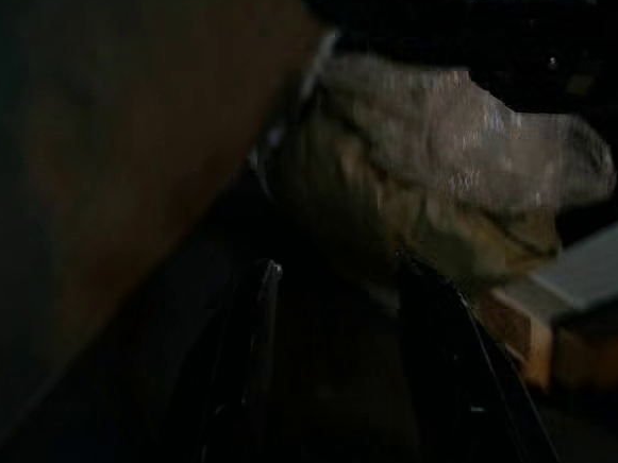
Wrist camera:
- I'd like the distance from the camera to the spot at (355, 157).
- 73.2cm
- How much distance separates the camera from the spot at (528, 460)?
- 6.6cm
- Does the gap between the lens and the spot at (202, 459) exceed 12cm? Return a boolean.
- False
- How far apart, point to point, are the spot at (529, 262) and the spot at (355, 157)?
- 31.5cm
